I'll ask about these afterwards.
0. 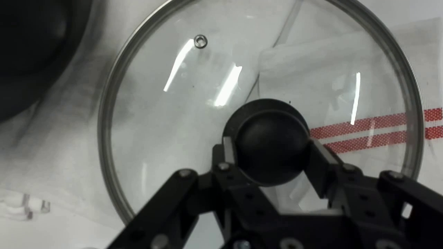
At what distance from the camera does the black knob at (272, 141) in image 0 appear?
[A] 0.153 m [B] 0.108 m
[A]
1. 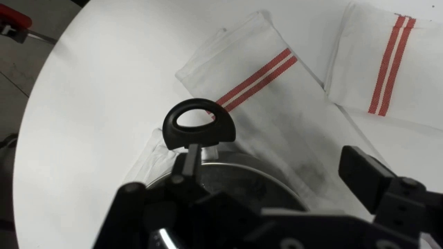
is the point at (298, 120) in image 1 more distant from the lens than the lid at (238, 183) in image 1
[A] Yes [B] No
[A]
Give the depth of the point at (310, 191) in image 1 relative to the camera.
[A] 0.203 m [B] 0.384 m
[B]
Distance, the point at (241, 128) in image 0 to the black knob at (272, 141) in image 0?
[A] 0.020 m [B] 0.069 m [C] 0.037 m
[A]
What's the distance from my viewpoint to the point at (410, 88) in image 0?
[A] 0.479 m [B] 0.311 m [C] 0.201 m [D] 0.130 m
[C]
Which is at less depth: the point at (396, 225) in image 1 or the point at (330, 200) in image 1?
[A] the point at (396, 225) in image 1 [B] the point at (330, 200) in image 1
[A]
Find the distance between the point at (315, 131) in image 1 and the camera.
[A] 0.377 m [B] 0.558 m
[A]
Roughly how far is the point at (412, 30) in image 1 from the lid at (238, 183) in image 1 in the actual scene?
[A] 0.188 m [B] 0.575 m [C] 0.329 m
[C]
